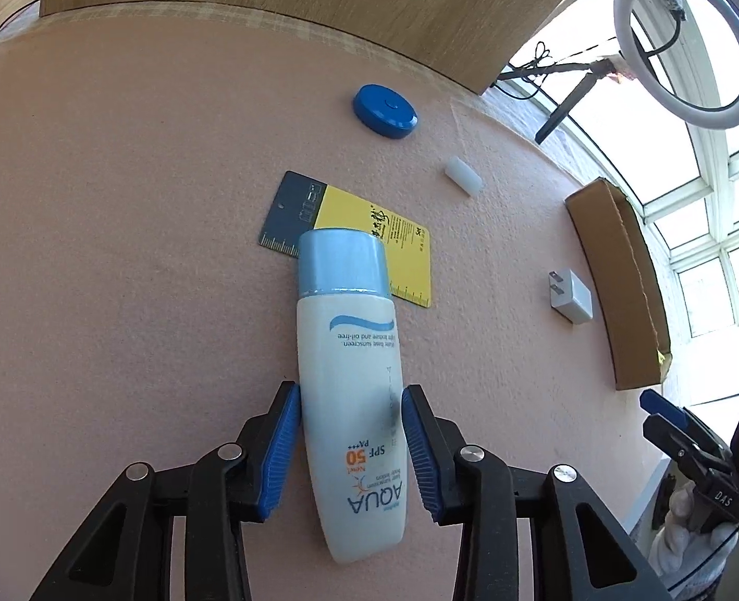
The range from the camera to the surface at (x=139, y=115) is 13.2 centimetres.
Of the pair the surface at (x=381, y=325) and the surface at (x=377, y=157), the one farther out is the surface at (x=377, y=157).
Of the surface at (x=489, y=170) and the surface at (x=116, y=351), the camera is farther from the surface at (x=489, y=170).
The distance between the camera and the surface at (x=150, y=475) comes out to 6.0 centimetres.
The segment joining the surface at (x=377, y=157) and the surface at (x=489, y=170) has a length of 13.3 centimetres.
